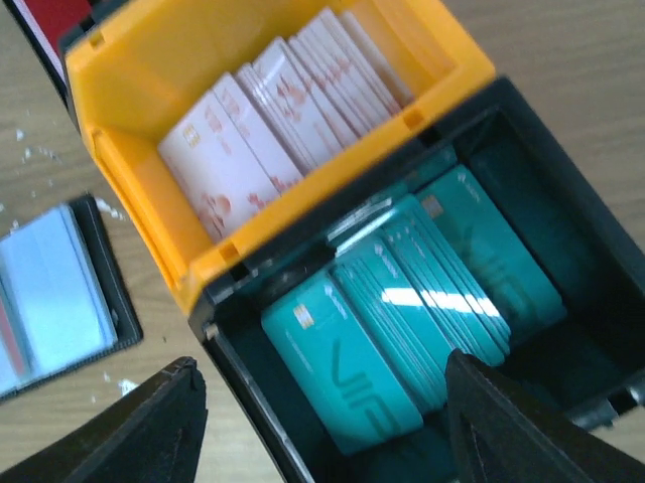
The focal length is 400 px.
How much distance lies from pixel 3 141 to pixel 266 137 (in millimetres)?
203

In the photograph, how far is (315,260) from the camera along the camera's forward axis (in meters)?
0.186

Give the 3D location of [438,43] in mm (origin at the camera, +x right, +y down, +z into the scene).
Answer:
(44, -76, 149)

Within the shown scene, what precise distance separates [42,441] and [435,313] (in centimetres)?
26.9

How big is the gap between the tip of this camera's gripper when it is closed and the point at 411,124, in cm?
9.7

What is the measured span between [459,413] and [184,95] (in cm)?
21.2

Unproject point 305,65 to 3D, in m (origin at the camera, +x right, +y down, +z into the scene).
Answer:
(-0.010, -0.098, 0.218)

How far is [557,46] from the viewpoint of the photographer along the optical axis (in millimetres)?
212

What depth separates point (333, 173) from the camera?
15.1 cm

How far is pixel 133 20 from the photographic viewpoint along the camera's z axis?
0.168m

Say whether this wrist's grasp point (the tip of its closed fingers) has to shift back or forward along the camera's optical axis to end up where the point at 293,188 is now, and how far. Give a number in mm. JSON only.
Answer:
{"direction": "forward", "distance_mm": 59}

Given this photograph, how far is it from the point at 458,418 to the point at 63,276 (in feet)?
0.828

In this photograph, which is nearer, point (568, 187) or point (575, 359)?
point (568, 187)

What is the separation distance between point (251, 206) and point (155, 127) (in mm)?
77

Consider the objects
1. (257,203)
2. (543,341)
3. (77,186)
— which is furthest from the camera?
(77,186)

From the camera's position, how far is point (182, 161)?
0.234 meters

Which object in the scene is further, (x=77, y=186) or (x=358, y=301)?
(x=77, y=186)

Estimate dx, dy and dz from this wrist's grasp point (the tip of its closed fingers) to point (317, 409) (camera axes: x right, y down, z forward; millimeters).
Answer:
(-4, 55, 113)

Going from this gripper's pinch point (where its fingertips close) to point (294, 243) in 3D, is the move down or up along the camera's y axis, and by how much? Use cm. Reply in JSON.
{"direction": "up", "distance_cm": 3.3}

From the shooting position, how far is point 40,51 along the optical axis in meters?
0.219

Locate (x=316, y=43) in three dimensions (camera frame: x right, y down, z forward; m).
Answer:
(-0.004, -0.110, 0.217)

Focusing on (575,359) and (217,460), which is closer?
(575,359)

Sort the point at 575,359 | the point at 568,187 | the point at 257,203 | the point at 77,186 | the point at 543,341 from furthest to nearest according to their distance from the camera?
the point at 77,186 > the point at 257,203 > the point at 543,341 > the point at 575,359 > the point at 568,187

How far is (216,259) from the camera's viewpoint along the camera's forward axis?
0.518ft

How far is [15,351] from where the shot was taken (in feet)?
0.830

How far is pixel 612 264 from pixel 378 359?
0.356 ft

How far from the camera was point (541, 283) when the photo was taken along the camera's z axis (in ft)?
0.639
